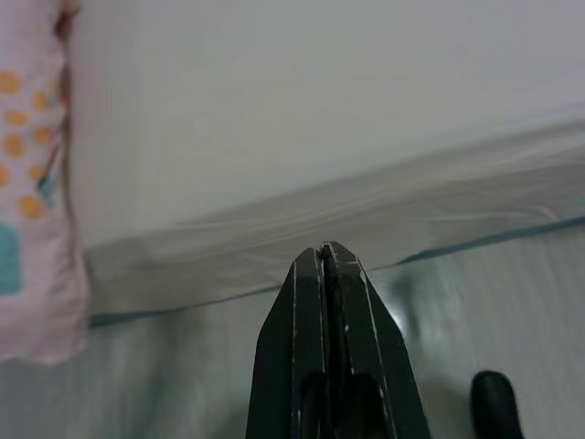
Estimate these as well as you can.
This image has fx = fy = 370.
What is the depth value of the point at (231, 187)?
1: 588 millimeters
2: 293 millimeters
3: 1178 millimeters
Answer:
2: 293 millimeters
Taking the point at (546, 165) as the closer one, how much farther is the point at (554, 294)?
1: 1579 millimeters
2: 973 millimeters
3: 600 millimeters
4: 370 millimeters
Answer:
4: 370 millimeters
I need the actual distance from the point at (554, 294) to the point at (416, 133), not the on-screen one.
1: 566 millimeters
2: 127 millimeters
3: 344 millimeters
4: 210 millimeters
Answer:
1: 566 millimeters
How far from the camera would you say the point at (570, 104) is?
1: 98 millimeters
2: 208 millimeters
3: 303 millimeters
4: 142 millimeters
Answer:
3: 303 millimeters
Between the point at (543, 176) and the point at (154, 46), what's the distance?
1: 369 millimeters
2: 928 millimeters
3: 585 millimeters
4: 233 millimeters
Answer:
1: 369 millimeters
Give me the range from the camera to the point at (416, 133).
1: 300 millimeters
2: 70 millimeters
3: 185 millimeters
4: 113 millimeters
Answer:
1: 300 millimeters
